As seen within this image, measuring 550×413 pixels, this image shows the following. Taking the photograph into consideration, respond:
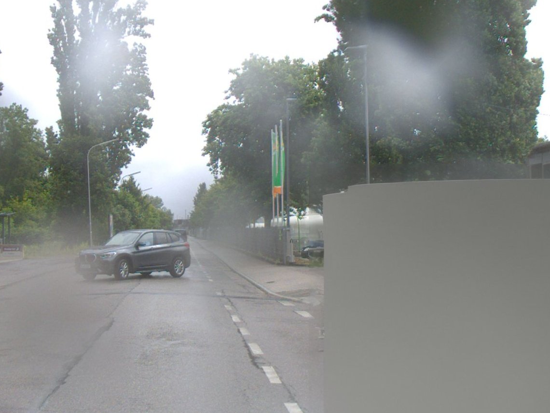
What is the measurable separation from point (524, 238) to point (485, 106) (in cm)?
379

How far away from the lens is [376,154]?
1388 inches

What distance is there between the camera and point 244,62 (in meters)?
50.1

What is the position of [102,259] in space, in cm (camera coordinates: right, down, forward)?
(-558, 162, 2485)

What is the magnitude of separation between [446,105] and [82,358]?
1677cm

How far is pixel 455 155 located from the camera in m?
24.5

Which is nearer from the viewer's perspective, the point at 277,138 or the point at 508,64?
the point at 508,64

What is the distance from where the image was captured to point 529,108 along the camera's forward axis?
77.1ft

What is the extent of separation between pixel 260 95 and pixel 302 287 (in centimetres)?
2659

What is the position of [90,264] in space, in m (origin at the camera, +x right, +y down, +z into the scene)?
(-6.04, 1.81, 25.22)

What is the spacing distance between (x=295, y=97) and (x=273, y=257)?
12151mm

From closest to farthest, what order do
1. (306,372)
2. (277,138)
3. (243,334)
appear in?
(306,372)
(243,334)
(277,138)

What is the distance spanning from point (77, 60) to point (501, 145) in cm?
6310

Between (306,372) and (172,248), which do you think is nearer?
(306,372)

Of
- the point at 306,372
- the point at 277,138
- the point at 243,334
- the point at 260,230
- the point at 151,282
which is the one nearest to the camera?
the point at 306,372

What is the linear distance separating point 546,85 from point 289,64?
2585cm

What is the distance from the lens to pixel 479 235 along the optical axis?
75.4 ft

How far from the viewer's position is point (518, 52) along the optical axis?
23860mm

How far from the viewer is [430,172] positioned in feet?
77.2

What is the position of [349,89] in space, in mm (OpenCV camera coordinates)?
(3305, -5016, 35493)

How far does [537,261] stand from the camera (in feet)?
74.2

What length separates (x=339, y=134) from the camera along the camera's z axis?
35534mm
